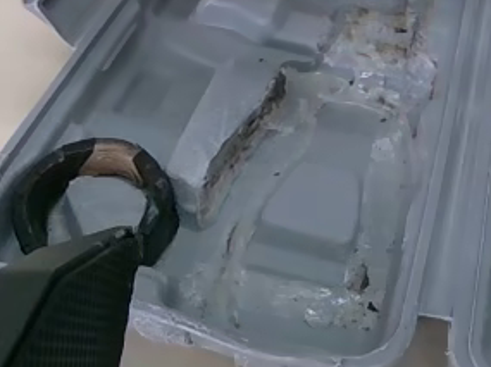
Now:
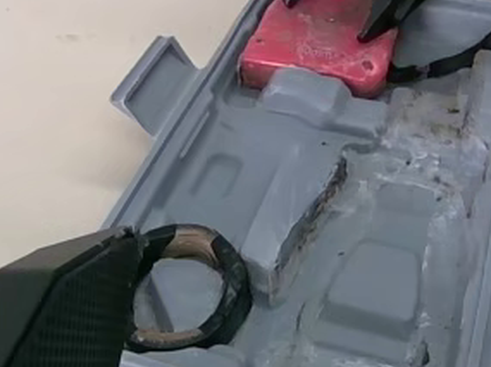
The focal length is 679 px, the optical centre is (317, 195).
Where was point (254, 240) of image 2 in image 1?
[181, 156]
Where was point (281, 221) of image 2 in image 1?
[211, 137]
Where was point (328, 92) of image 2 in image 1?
[267, 5]
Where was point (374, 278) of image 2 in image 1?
[312, 198]
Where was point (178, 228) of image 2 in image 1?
[97, 142]
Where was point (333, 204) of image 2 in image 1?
[269, 122]
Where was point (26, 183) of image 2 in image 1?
out of view
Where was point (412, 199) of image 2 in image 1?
[355, 119]
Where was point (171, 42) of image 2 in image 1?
out of view
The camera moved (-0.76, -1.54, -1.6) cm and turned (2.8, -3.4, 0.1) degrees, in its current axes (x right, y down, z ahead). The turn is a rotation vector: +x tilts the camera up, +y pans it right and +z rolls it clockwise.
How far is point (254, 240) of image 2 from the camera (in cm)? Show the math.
Same point in image 1: (181, 156)
Lens distortion: small
Corrected for the turn = (181, 156) rotated by (-2.8, 3.4, -0.1) degrees = (223, 190)
Disparity in y = 190 - 240 = -50 px
Pixels from centre = 190 - 195 = -5 px
Depth = (focal length * move down - pixels from centre * move ahead) / disparity = (679 * (-1.54) - (-5) * (-1.6)) / (-50) = (-1045.66 - 8) / (-50) = -1053.66 / (-50) = 21.1 cm
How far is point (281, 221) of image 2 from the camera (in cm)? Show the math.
Same point in image 1: (211, 137)
Lens distortion: small
Corrected for the turn = (211, 137) rotated by (-2.8, 3.4, -0.1) degrees = (252, 171)
Disparity in y = 171 - 221 = -50 px
Pixels from centre = 171 - 195 = -24 px
Depth = (focal length * move down - pixels from centre * move ahead) / disparity = (679 * (-1.54) - (-24) * (-1.6)) / (-50) = (-1045.66 - 38.4) / (-50) = -1084.06 / (-50) = 21.7 cm
